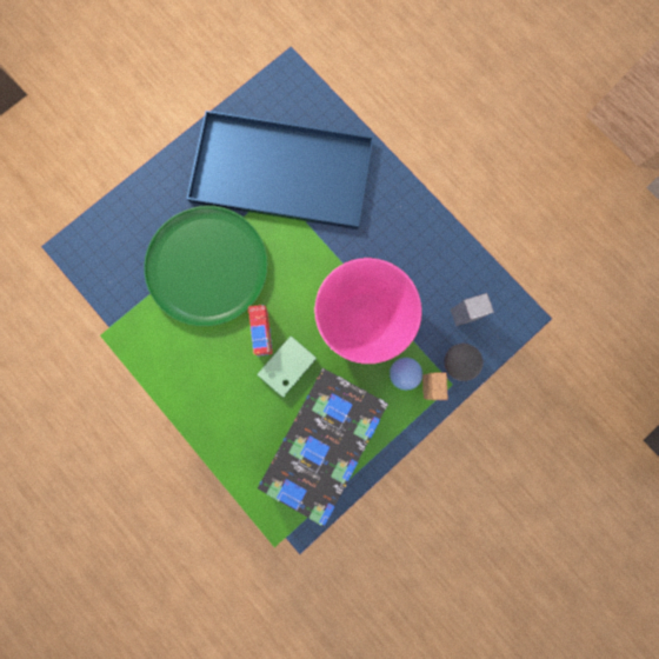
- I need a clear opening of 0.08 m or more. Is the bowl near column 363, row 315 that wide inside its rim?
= Yes
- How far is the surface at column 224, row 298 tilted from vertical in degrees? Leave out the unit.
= 90
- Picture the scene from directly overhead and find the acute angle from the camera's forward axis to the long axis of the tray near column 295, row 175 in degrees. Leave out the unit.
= 84
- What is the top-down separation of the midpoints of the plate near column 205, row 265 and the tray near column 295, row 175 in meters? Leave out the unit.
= 0.23
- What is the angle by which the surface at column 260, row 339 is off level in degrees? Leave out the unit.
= 1
